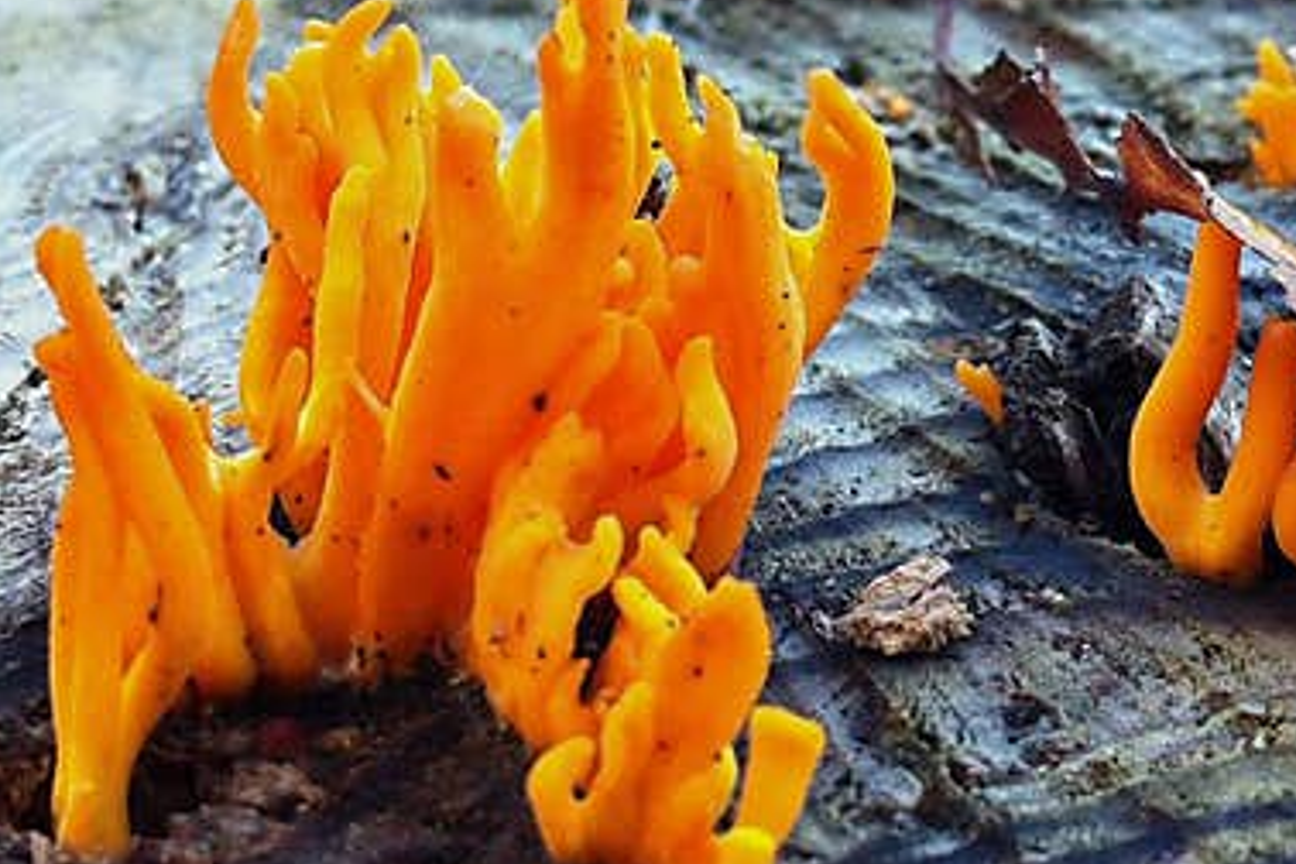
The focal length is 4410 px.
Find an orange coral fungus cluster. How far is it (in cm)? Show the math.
Position in the image: (471, 430)
Endpoints: (114, 855), (677, 53)
Apparent size = √((677 - 114)² + (855 - 53)²) = 980 px
True size ≈ 5.6 cm
Distance from the camera = focal length · true size / apparent size = 4410 · 5.6 / 980 = 25.2 cm
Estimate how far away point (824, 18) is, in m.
0.341
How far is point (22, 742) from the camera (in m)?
0.249
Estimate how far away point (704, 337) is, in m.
0.250
